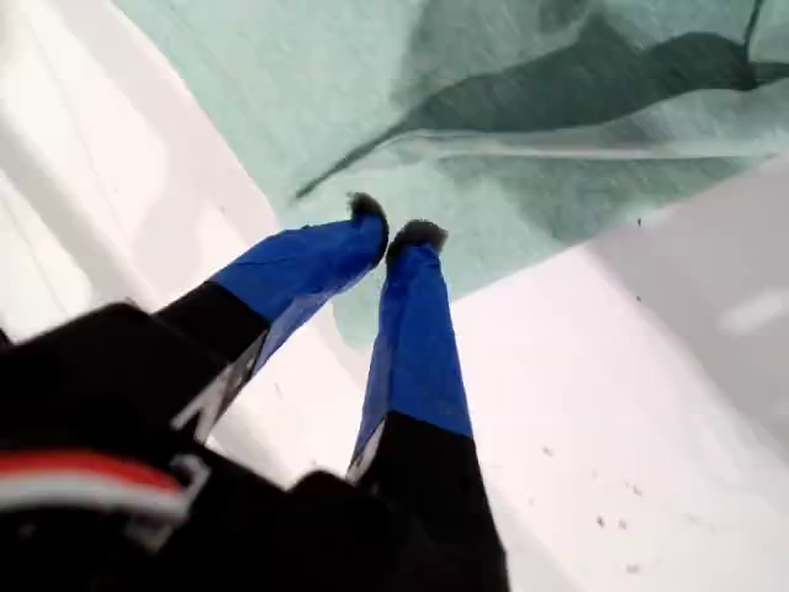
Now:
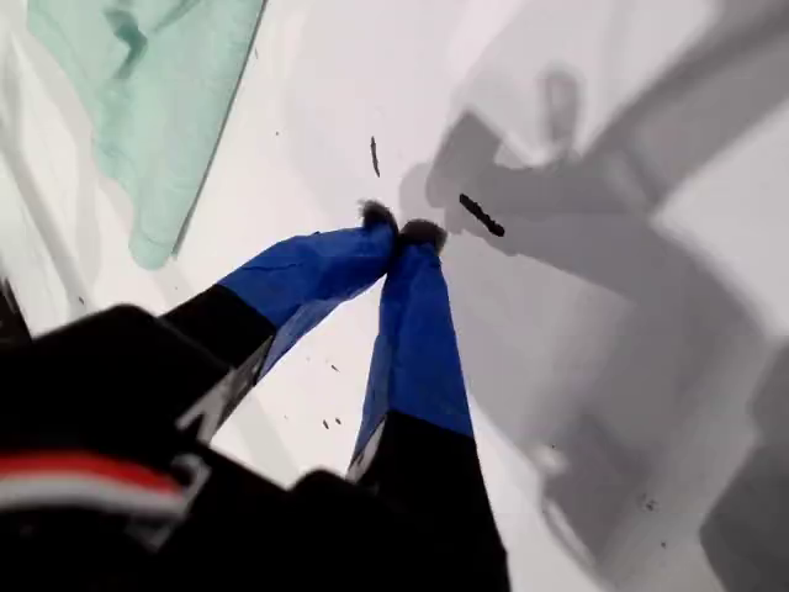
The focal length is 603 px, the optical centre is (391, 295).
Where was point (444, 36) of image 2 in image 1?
out of view
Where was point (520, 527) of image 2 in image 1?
out of view
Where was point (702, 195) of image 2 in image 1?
out of view
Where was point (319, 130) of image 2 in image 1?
[726, 284]
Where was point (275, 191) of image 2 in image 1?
[621, 309]
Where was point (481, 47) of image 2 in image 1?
out of view
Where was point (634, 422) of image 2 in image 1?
out of view
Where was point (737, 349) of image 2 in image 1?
out of view
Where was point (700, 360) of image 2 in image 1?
out of view
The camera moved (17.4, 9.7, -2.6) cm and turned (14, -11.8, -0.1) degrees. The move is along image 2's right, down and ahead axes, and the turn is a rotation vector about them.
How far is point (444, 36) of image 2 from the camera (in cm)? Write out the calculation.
Same point in image 1: out of view, so can't triangulate
Estimated depth ≈ 15.4 cm
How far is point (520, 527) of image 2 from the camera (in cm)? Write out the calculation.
Same point in image 1: out of view, so can't triangulate
Estimated depth ≈ 18.0 cm
